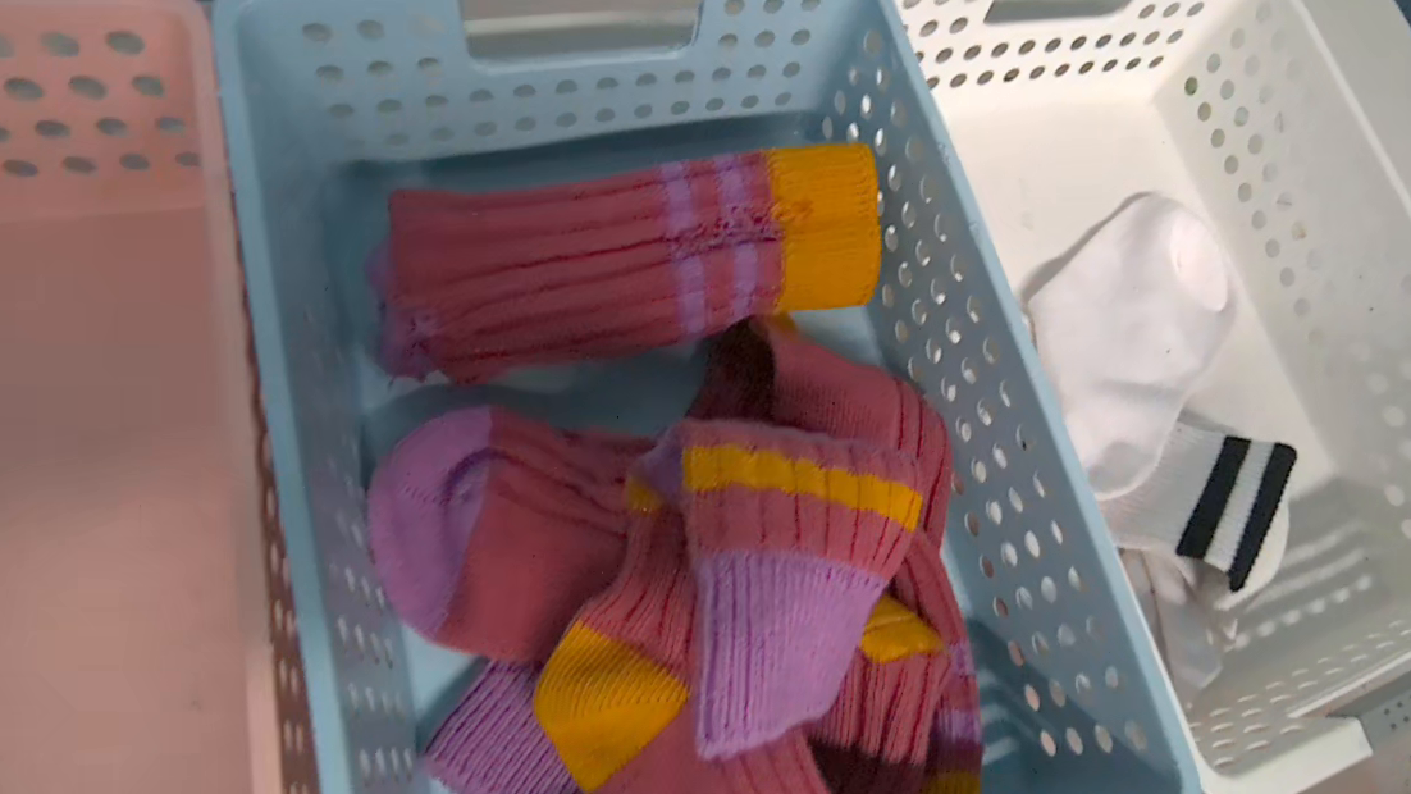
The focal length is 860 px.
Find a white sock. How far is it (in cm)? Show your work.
Position in the image: (1133, 309)
Endpoints: (1058, 267), (1187, 396)
Size in the image = sqrt((1187 - 1058)**2 + (396 - 267)**2) = 182 px
True size ~ 7.8 cm
Depth = focal length * true size / size in the image = 860 * 7.8 / 182 = 36.9 cm
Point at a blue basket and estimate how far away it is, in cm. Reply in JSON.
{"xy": [511, 68], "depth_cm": 28.7}
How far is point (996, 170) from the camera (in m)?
0.403
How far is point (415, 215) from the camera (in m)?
0.270
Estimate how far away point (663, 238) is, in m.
0.290
